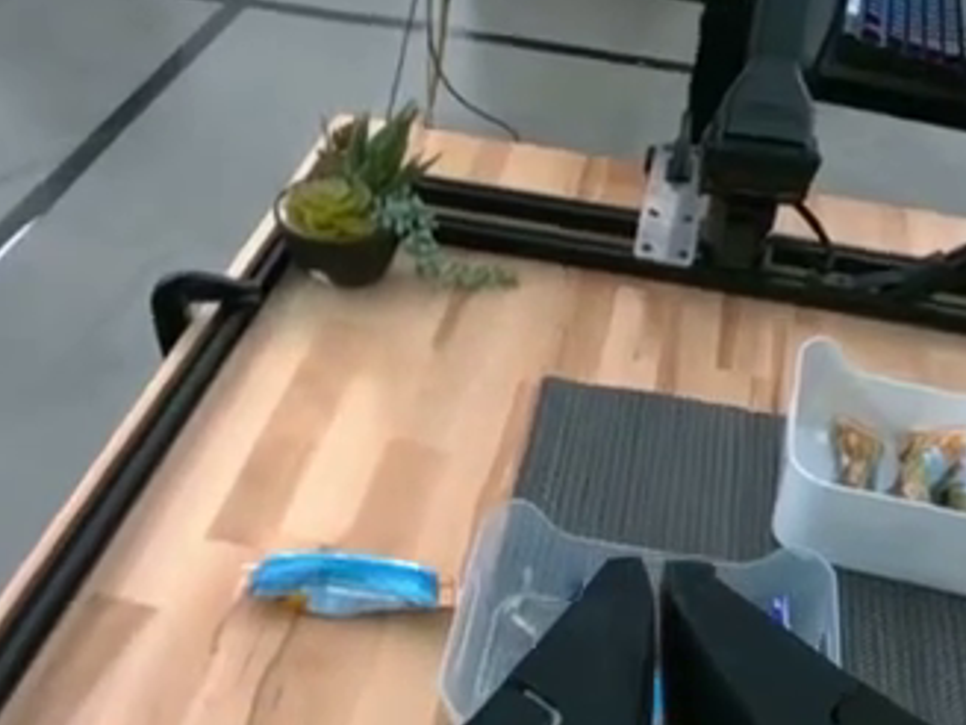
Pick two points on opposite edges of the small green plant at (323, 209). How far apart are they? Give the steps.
Actual span ≈ 6.8 cm
Edge pixels: (284, 209), (375, 209)
Apparent span = 375 - 284 = 91 px
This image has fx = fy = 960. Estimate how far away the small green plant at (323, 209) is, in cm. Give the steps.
Distance from the camera = focal length · actual span / apparent span = 960 · 6.8 / 91 = 71.7 cm
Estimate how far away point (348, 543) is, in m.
0.606
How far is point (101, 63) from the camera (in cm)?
265.2
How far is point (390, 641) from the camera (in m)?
0.561
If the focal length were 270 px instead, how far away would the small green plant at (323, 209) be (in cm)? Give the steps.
Distance from the camera = focal length · actual span / apparent span = 270 · 6.8 / 91 = 20.2 cm
